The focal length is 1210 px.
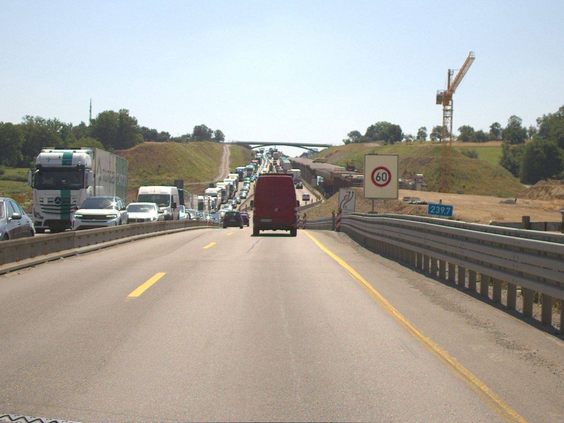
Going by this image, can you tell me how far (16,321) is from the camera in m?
14.3

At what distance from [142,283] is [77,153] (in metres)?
36.9

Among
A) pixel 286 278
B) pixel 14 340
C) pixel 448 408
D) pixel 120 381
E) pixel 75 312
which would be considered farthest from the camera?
pixel 286 278

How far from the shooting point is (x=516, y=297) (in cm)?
1942

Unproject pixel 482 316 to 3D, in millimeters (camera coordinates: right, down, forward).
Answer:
(2629, 1368, 15918)

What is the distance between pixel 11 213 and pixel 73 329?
45.3 ft

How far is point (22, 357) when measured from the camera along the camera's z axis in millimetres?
11137

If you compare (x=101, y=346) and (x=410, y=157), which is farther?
(x=410, y=157)

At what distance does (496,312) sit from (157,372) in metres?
7.28

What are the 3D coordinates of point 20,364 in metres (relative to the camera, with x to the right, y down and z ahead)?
(-2.31, 1.35, 10.66)

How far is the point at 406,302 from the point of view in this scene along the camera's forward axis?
17.8 meters

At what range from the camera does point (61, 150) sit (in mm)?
57510

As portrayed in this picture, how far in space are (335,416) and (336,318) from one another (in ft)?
22.6

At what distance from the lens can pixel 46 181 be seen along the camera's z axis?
185ft

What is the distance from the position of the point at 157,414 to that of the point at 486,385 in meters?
3.00

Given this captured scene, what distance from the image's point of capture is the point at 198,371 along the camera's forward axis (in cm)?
1050

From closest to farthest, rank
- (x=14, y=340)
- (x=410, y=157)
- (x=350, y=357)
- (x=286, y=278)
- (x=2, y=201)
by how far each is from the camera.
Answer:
(x=350, y=357), (x=14, y=340), (x=286, y=278), (x=2, y=201), (x=410, y=157)

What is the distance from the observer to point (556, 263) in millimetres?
14519

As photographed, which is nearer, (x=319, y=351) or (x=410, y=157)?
(x=319, y=351)

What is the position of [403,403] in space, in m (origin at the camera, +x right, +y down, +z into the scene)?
(0.92, 1.44, 9.15)

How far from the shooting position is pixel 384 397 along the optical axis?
9365mm

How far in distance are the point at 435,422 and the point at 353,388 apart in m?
1.52

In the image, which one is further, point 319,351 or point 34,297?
point 34,297
